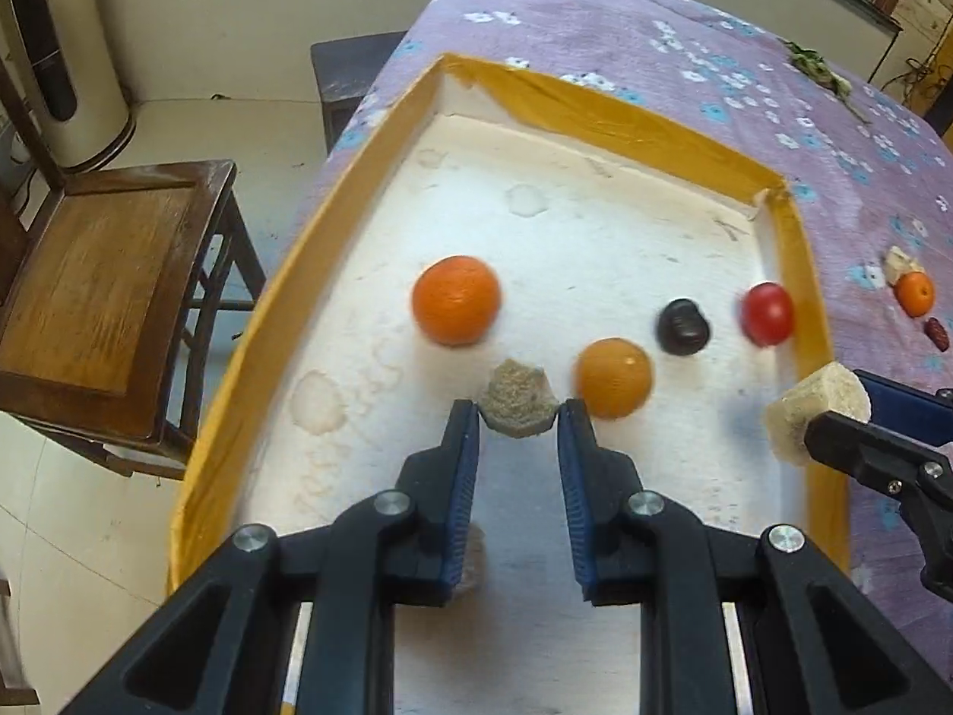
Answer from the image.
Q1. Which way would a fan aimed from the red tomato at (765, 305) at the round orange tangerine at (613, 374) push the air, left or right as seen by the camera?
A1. Left.

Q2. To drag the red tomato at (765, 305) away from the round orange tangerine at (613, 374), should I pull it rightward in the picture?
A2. Yes.

